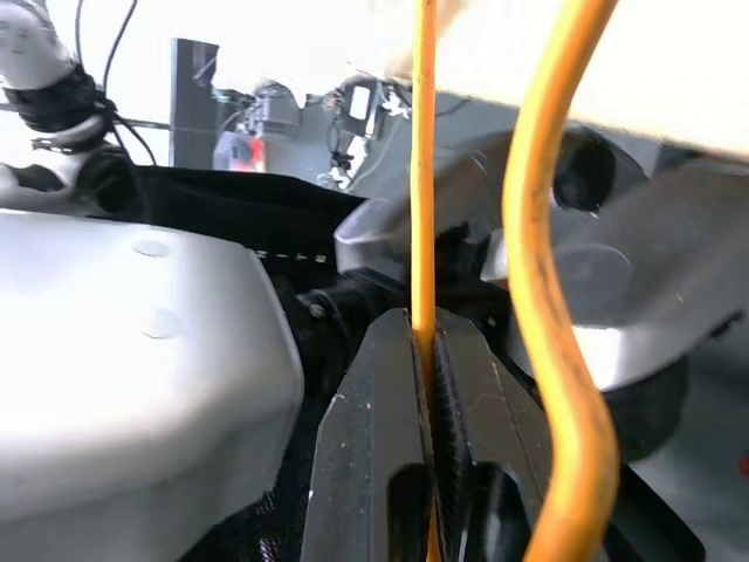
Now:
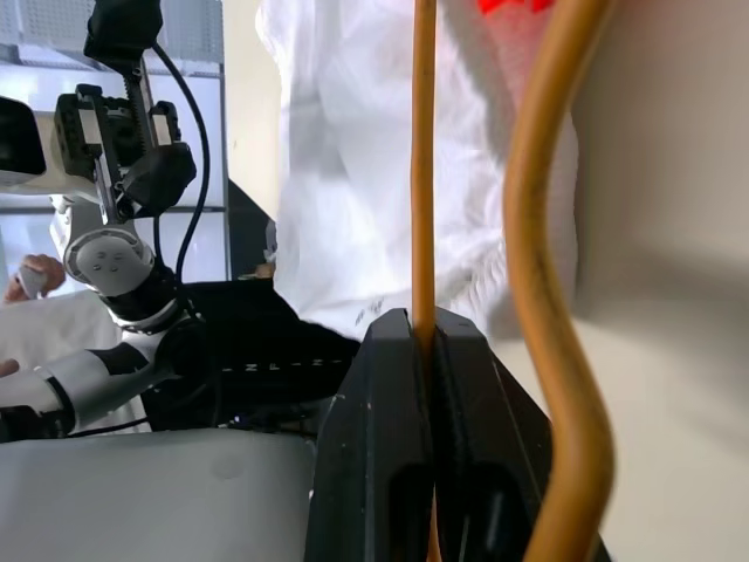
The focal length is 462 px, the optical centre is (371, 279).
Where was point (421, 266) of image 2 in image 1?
moved
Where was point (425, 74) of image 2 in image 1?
moved
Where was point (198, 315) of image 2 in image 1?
[122, 156]
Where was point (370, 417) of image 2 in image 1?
on the gripper
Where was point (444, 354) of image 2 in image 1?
on the gripper
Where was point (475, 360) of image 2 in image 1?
on the gripper
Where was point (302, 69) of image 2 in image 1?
out of view
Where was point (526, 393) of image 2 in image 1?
on the gripper
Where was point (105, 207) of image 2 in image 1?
out of view
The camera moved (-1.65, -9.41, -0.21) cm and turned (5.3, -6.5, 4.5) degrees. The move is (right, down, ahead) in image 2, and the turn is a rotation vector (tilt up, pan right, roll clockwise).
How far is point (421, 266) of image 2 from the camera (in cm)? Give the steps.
In image 1: it moved, so can't triangulate
Estimated depth ~ 8.0 cm
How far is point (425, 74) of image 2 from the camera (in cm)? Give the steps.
In image 1: it moved, so can't triangulate
Estimated depth ~ 8.0 cm
